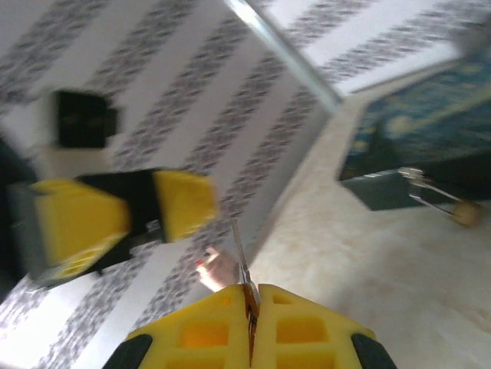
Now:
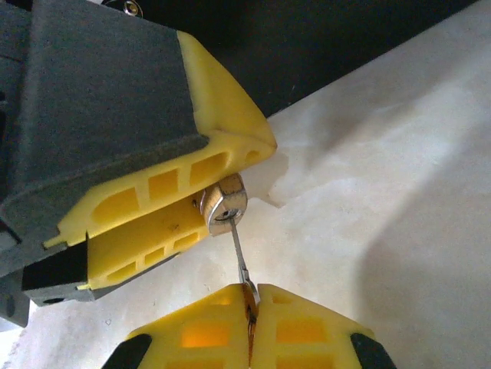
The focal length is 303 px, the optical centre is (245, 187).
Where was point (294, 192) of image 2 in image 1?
out of view
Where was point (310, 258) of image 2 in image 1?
out of view
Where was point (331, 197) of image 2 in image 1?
out of view
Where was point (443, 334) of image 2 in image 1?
out of view
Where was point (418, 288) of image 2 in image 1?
out of view
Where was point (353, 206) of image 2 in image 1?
out of view
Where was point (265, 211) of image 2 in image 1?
out of view
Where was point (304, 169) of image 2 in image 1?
out of view
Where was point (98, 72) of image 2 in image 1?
out of view
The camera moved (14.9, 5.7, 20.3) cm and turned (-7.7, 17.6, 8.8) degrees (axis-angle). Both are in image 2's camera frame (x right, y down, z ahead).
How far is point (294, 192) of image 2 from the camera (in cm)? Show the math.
Same point in image 1: out of view, so can't triangulate
Depth ≈ 12.3 cm
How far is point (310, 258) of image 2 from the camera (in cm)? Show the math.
Same point in image 1: out of view, so can't triangulate
Depth ≈ 10.6 cm
